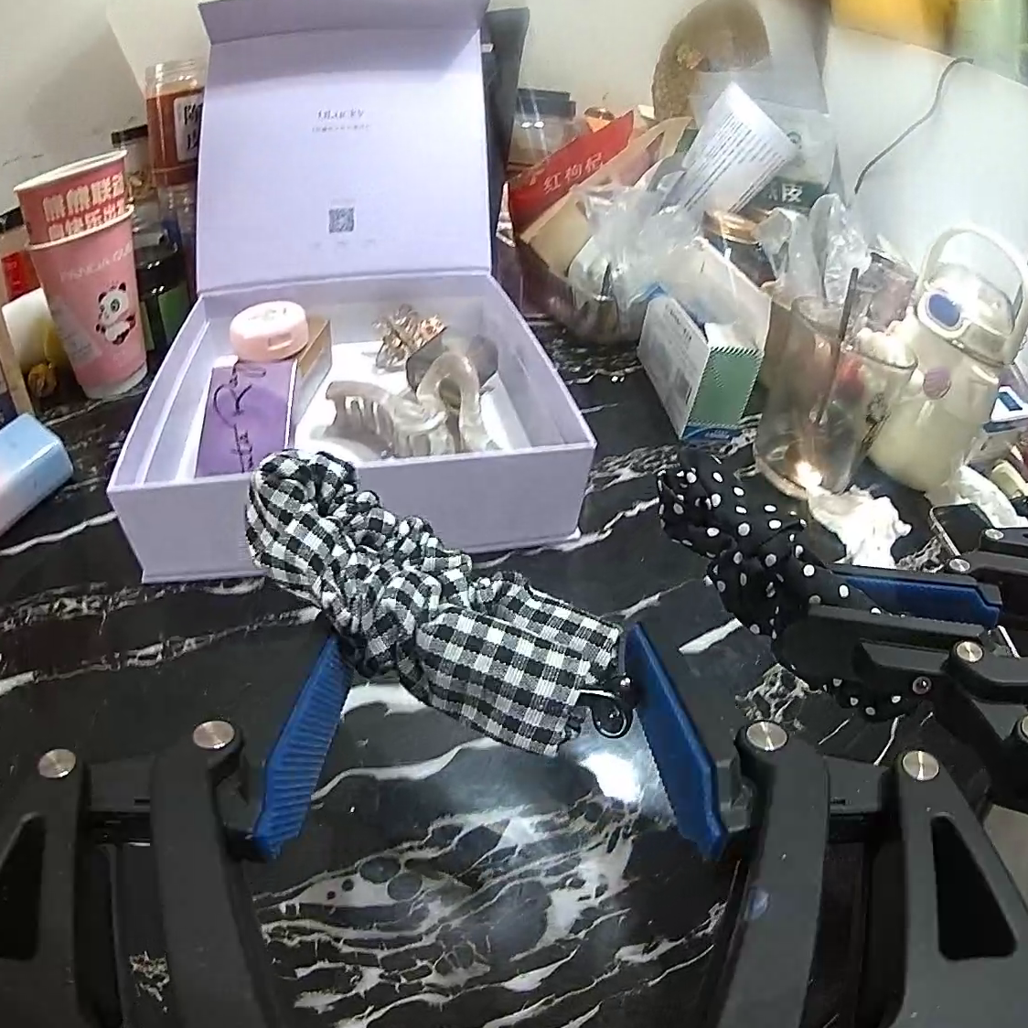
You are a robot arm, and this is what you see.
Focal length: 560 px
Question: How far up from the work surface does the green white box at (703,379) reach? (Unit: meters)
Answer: 0.078 m.

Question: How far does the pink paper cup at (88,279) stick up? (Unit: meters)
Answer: 0.123 m.

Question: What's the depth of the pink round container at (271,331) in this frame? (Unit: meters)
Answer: 0.309 m.

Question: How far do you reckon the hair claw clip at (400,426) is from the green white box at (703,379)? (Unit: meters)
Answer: 0.189 m.

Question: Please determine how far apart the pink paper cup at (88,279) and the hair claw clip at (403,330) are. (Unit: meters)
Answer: 0.233 m.

